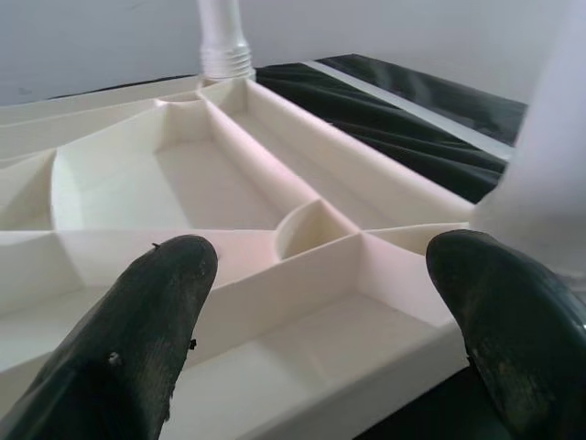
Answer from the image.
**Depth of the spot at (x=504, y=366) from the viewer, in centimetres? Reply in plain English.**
The distance from the camera to the spot at (x=504, y=366) is 7.0cm.

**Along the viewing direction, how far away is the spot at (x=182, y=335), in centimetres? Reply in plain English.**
The range from the camera to the spot at (x=182, y=335) is 7.6cm.

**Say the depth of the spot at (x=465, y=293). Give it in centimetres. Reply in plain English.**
The spot at (x=465, y=293) appears at a camera distance of 8.4cm.

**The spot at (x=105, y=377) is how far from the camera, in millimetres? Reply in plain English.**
The depth of the spot at (x=105, y=377) is 56mm.

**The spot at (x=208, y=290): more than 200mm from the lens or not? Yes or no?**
no

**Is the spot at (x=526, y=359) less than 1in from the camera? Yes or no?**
no

